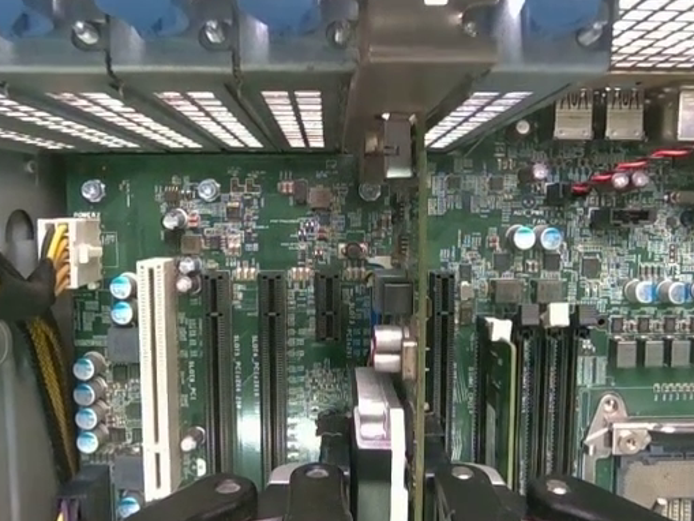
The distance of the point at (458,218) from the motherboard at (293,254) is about 6.2 centimeters.
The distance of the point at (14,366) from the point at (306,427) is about 10.2 centimeters.
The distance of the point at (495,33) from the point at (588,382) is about 16.0 centimeters.
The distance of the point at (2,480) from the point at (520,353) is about 18.0 centimeters.
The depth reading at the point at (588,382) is 20.5 centimeters.
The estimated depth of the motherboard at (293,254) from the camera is 19.8 centimeters.
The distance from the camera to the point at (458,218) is 19.9 centimeters.
